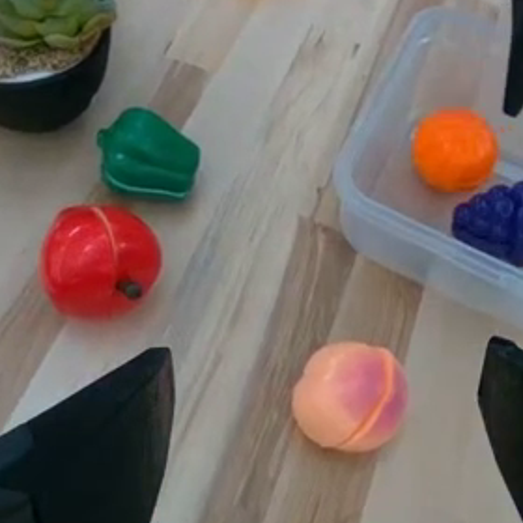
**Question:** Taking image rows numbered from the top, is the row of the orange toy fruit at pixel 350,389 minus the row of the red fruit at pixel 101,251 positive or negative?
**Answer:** Positive.

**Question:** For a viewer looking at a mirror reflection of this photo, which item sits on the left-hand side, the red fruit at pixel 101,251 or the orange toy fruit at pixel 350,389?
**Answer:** The orange toy fruit.

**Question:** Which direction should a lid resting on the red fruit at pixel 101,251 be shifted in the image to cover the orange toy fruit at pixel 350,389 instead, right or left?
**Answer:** Right.

